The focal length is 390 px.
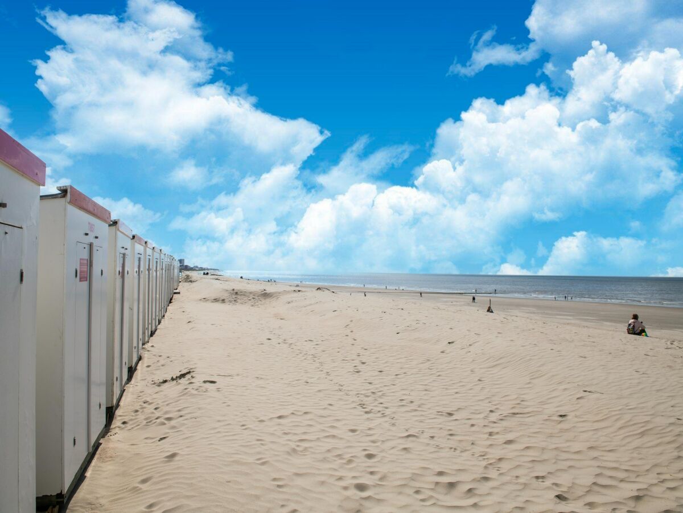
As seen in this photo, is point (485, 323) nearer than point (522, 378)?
No

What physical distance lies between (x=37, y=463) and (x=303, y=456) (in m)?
3.00

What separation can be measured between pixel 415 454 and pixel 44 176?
5525 mm

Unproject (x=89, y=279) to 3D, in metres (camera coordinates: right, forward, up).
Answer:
(-2.91, 4.55, -0.27)

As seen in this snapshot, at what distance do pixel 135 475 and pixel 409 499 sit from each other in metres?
3.35

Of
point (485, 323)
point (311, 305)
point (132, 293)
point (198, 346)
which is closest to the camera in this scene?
point (132, 293)

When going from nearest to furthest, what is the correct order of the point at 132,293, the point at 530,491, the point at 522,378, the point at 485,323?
the point at 530,491
the point at 132,293
the point at 522,378
the point at 485,323

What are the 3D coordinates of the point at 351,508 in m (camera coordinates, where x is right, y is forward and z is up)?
(0.11, 4.35, -2.77)

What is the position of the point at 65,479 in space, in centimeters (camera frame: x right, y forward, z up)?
(-271, 388, -219)

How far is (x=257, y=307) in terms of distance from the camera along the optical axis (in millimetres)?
25703

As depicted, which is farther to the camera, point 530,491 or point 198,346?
point 198,346

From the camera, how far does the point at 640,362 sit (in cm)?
1033

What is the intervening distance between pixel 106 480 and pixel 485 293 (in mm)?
59640

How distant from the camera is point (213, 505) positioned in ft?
13.8

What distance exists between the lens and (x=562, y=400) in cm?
804

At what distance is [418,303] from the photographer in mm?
28359

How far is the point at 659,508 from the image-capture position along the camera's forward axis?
4.84 m

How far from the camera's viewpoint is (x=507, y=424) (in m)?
7.04

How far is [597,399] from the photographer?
26.2 feet

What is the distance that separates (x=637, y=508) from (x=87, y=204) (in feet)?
24.4

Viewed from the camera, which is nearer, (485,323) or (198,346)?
(198,346)

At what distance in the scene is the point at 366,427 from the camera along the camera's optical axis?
21.4ft

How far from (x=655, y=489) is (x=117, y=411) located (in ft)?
27.1
